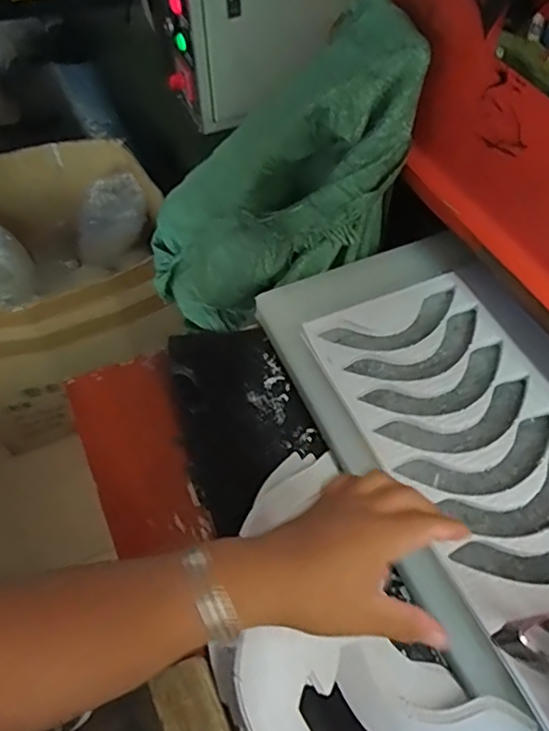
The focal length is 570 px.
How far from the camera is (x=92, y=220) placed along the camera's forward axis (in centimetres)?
164.1

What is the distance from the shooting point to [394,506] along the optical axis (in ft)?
1.221

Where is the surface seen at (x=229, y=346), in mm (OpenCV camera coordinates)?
(-48, -20, 609)

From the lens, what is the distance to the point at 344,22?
24.51 inches

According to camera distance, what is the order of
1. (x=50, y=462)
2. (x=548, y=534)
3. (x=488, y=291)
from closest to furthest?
(x=548, y=534)
(x=488, y=291)
(x=50, y=462)

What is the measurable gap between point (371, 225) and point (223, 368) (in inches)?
9.97

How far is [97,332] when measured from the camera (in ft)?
4.404

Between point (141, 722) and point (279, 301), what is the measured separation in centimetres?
98.2

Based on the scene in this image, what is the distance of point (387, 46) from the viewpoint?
1.813 ft

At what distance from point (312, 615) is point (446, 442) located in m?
0.254

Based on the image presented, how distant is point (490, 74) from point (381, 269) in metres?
0.224

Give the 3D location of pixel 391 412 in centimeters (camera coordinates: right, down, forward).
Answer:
(11.3, 4.5, 54.7)

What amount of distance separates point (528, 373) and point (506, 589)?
22.1cm

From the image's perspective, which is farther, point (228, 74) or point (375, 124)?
point (228, 74)

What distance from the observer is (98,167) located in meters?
1.509

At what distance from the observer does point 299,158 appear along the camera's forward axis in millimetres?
625

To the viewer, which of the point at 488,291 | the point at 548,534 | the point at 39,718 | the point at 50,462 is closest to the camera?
the point at 39,718

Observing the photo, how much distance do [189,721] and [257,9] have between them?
1.002m

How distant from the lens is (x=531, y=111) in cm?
49.1

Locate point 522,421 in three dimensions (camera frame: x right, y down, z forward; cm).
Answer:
(23.6, 5.4, 54.2)

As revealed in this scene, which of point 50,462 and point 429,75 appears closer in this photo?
point 429,75

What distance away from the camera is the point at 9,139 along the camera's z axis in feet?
7.513

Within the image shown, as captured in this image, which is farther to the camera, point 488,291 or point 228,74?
point 228,74
